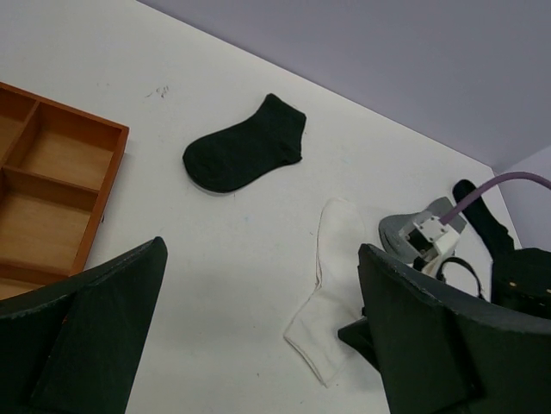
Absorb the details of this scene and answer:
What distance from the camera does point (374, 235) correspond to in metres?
0.561

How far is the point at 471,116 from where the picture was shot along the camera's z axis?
746mm

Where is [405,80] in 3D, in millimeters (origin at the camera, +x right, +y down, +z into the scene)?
(263, -256, 668)

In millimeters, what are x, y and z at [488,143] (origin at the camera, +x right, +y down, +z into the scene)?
(530, -162, 825)

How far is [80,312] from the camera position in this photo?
83mm

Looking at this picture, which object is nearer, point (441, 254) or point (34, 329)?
point (34, 329)

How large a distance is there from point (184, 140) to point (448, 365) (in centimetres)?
44.0

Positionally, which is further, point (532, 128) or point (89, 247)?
point (532, 128)

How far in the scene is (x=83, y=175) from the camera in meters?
0.369

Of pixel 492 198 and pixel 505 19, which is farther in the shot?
pixel 492 198

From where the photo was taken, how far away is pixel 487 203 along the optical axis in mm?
804

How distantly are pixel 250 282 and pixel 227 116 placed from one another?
258 mm

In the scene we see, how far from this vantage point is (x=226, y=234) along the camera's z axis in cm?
43.0

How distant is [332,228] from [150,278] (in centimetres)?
41.7

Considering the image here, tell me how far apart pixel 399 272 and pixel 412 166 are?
2.192ft

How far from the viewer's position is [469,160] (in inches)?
33.76

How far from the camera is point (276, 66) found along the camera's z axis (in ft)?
2.091
